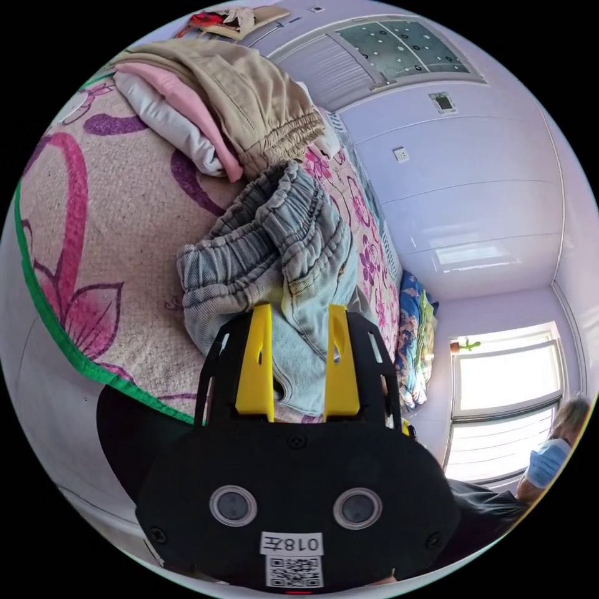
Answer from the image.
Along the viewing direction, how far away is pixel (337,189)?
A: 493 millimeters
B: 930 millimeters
A

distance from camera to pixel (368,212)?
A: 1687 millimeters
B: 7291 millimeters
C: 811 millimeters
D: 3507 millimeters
C

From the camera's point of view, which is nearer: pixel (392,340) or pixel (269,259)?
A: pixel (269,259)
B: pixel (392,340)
A

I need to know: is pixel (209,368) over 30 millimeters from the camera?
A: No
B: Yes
B

